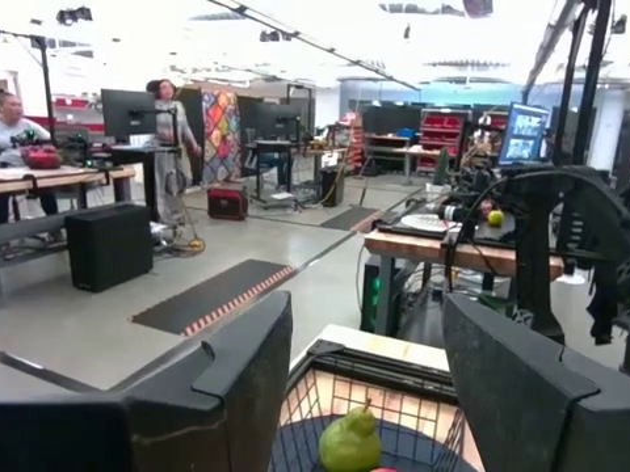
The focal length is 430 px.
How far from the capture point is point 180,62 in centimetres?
561.7

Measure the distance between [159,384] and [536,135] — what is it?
10.257 ft

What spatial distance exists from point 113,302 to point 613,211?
3198 mm

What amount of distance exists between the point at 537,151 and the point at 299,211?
11.748 ft

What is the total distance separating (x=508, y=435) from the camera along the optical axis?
72 millimetres

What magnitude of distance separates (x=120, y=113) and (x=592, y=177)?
409.1cm

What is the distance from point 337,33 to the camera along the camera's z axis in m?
5.436

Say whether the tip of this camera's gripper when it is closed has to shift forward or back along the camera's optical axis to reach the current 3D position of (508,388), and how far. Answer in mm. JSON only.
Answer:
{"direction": "back", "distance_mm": 37}

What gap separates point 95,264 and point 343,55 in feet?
12.908

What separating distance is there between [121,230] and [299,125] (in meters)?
3.067

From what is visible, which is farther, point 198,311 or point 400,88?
point 400,88

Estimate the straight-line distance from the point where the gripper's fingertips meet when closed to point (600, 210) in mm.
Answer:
654

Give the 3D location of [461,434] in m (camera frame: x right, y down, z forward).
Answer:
(0.225, 0.305, 0.635)

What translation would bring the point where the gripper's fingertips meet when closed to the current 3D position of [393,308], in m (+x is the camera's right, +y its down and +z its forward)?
(0.385, 0.352, 2.041)

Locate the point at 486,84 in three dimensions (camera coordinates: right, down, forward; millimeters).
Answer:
(2173, -1921, 5272)

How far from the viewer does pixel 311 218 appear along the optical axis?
18.148ft

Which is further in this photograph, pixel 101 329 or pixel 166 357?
pixel 101 329

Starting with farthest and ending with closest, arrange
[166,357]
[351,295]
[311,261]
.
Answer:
[311,261] > [351,295] > [166,357]

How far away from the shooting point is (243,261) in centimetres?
400.8

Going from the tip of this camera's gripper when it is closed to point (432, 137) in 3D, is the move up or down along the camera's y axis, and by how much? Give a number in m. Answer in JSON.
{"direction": "up", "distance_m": 1.318}

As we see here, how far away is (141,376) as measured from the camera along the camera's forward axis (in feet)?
7.381

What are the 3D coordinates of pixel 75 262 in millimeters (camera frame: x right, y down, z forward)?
(-1809, 205, 3288)

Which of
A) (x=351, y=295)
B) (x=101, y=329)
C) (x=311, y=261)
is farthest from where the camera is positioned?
(x=311, y=261)

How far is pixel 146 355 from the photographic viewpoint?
244.9 centimetres

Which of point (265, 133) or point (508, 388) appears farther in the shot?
point (265, 133)

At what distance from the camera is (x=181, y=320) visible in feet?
9.405

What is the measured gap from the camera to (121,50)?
5319 millimetres
